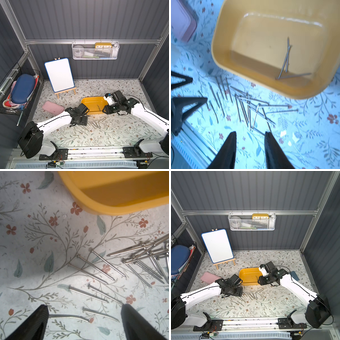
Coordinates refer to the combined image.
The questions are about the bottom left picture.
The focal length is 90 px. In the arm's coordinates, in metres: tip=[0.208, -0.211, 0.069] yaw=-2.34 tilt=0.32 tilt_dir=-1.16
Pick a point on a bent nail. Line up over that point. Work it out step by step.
Bent nail: at (68, 316)
Where the gripper would land: (79, 282)
Gap right in the picture ~ -0.019 m
Gap up in the picture ~ -0.058 m
Picture right, in the arm's axes = (cos(yaw), sin(yaw)) = (cos(-2.34), sin(-2.34)) = (-0.696, -0.718)
Picture up, in the arm's axes = (-sin(yaw), cos(yaw)) = (0.718, -0.696)
Move = gap right * picture right + gap up * picture up = -0.019 * (-0.696, -0.718) + (-0.058) * (0.718, -0.696) = (-0.028, 0.054) m
Target = tip + move = (0.208, -0.211) + (-0.028, 0.054) = (0.180, -0.157) m
Distance to move = sqrt((-0.028)**2 + 0.054**2) = 0.061 m
Already lined up (within 0.02 m)? 0.061 >= 0.02, so no
